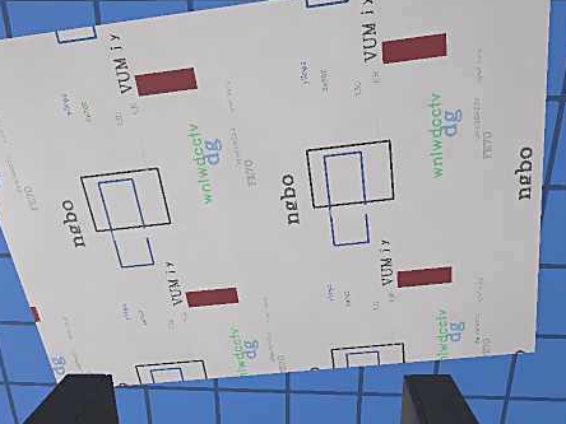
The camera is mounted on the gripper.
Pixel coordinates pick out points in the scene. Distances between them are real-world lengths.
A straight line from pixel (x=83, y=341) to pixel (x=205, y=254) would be 10.1cm long.
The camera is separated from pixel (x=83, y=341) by 27.1cm.
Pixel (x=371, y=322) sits 25.2cm from the camera.
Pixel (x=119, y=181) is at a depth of 23.4cm.
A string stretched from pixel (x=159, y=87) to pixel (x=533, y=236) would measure 21.2cm.
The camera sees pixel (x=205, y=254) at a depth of 24.5cm.
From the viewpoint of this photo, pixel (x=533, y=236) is 22.7cm away.
